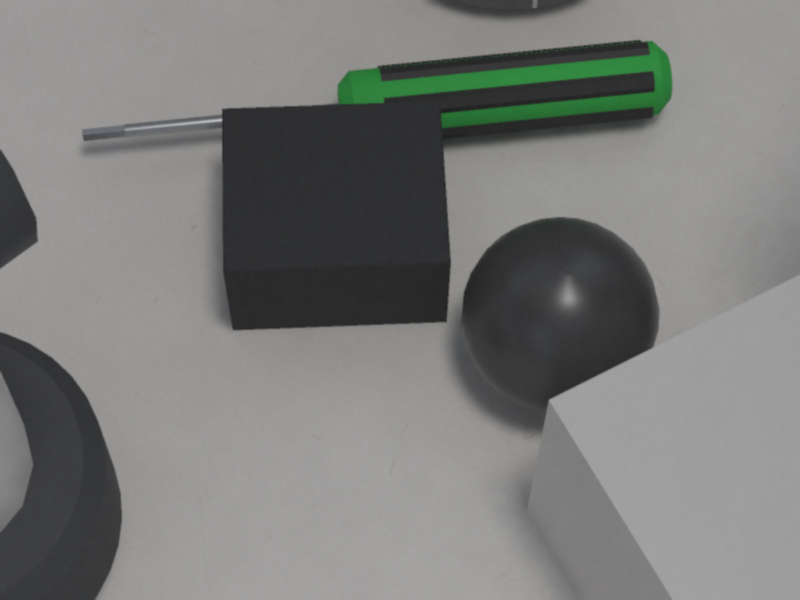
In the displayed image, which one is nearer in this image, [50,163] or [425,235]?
[425,235]

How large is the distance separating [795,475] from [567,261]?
0.229ft

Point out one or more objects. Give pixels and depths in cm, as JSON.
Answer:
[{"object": "screwdriver", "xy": [496, 90], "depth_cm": 44.2}]

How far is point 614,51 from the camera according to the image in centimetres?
44.5

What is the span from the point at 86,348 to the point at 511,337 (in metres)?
0.101

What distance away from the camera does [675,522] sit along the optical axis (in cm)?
34.8

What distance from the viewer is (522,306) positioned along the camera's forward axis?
39.3cm

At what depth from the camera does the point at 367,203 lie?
0.414 metres

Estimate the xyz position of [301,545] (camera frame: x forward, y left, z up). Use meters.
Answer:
(0.411, 0.021, -0.053)

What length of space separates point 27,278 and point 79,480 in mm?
75

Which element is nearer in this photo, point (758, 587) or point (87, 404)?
point (758, 587)

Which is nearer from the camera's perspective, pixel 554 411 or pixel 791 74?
pixel 554 411

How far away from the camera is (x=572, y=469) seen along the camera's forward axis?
364mm

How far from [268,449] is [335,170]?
0.063m

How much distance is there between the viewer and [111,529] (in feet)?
1.300

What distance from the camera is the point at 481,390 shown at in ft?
1.403

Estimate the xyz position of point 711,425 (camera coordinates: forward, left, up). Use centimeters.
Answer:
(35.6, -5.8, -2.4)

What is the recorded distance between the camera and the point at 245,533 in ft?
1.352
